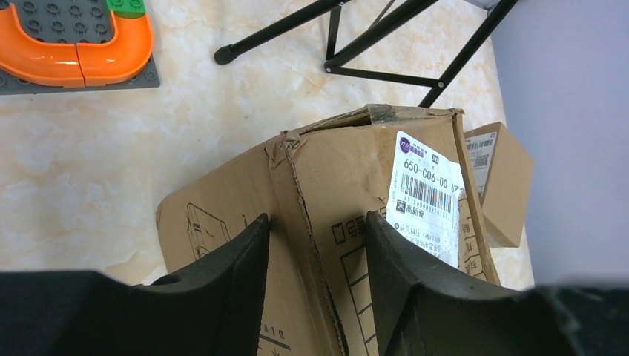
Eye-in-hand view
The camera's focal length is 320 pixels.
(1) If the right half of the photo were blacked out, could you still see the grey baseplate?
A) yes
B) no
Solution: A)
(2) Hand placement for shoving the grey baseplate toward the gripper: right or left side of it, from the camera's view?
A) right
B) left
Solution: B)
